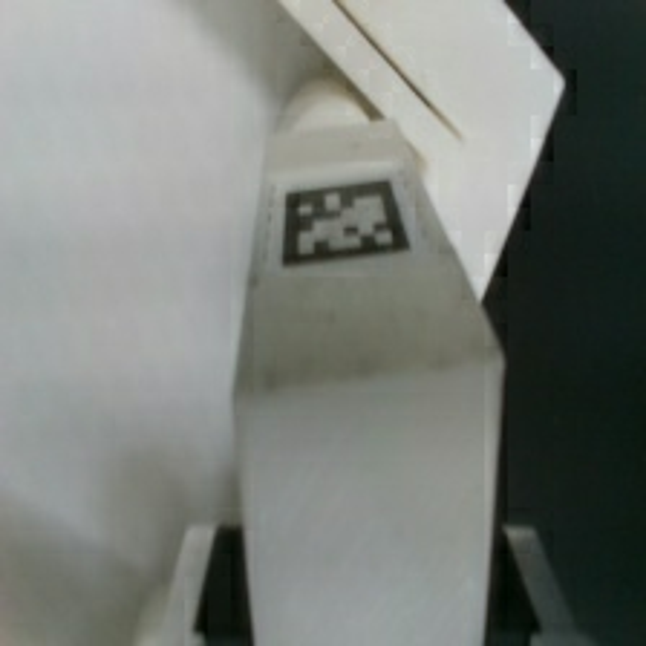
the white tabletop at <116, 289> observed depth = 14.6 cm
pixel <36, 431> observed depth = 15.3 cm
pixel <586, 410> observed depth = 17.9 cm
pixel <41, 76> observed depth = 13.0 cm
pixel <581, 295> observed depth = 16.8 cm
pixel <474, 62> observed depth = 11.6 cm
